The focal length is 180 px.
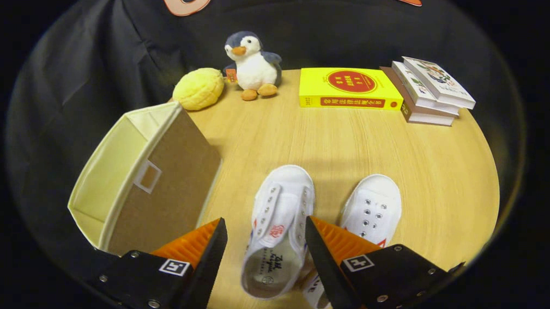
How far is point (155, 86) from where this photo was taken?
0.827 metres

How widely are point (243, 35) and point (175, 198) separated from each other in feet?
1.490

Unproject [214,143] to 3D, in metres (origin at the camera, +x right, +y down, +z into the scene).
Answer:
(-0.135, -0.028, 0.385)

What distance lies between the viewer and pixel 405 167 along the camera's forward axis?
0.857 feet

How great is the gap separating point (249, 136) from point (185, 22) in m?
0.769

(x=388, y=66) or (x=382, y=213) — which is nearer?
(x=382, y=213)

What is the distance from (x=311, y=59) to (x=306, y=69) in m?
0.165

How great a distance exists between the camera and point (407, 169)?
258 millimetres

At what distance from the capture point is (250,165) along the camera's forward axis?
0.327 metres

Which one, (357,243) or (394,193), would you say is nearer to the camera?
(357,243)

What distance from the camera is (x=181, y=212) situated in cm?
22.7

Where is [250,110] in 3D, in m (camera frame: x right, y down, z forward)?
(-0.062, -0.131, 0.445)

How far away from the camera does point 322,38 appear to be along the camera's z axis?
492 mm

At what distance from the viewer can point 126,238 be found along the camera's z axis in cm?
12.3

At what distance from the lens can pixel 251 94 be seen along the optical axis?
465mm

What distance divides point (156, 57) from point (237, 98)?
0.731m

